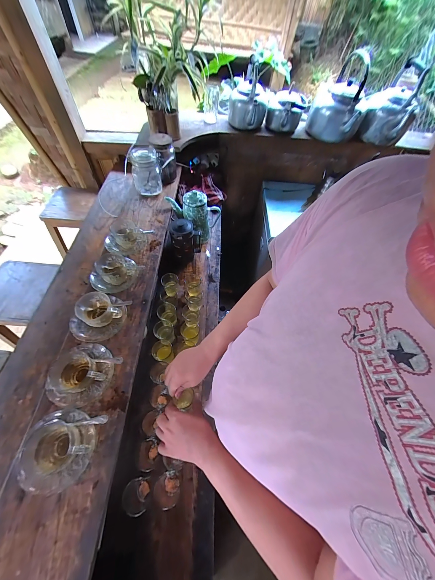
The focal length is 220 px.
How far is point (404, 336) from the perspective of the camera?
17.1 cm

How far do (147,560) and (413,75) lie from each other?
2969mm

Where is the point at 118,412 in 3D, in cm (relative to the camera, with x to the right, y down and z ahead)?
(-22.2, 27.6, 48.8)

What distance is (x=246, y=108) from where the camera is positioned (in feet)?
3.193

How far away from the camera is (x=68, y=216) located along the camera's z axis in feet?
3.724

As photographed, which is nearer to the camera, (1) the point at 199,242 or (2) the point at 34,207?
(1) the point at 199,242

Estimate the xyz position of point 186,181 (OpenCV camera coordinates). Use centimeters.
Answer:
(-16.5, -57.3, 114.2)

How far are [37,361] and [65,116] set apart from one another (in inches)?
45.13

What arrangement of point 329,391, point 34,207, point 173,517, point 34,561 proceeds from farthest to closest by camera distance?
point 34,207 > point 173,517 > point 34,561 > point 329,391

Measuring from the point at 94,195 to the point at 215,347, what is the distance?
1.195m

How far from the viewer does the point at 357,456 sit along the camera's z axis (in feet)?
0.584

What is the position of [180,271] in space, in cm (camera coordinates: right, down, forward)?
(-15.5, -7.8, 91.4)

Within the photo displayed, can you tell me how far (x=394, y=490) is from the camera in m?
0.154

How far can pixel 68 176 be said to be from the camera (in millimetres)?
1303

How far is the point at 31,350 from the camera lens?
0.696 m

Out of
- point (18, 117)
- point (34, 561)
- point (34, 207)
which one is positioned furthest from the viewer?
point (34, 207)

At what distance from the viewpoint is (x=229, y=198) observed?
141.0 cm

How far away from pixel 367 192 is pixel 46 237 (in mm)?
2531

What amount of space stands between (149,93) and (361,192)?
956mm

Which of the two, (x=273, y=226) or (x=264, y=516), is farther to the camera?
(x=273, y=226)

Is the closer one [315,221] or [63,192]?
[315,221]

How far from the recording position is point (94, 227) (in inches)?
38.06

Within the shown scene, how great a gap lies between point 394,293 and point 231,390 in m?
0.277
